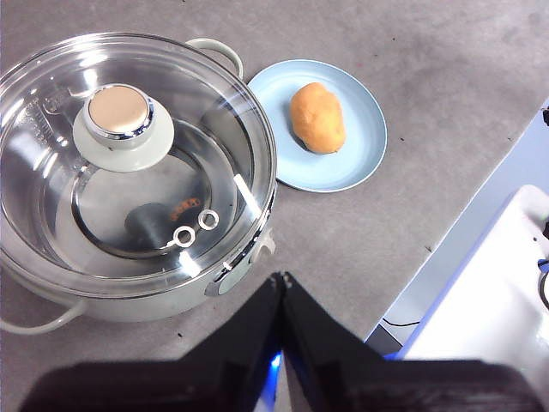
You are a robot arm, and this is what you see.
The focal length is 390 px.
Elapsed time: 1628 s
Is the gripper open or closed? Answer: The gripper looks closed.
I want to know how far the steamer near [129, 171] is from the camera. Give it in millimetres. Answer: 287
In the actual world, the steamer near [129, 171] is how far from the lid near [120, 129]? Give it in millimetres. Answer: 33
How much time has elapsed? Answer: The elapsed time is 1628 s.
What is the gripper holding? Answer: Nothing visible
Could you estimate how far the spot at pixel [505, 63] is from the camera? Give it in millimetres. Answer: 657
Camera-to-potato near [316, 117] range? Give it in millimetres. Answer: 470
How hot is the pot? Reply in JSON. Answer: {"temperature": null, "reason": "can't tell from a photo"}
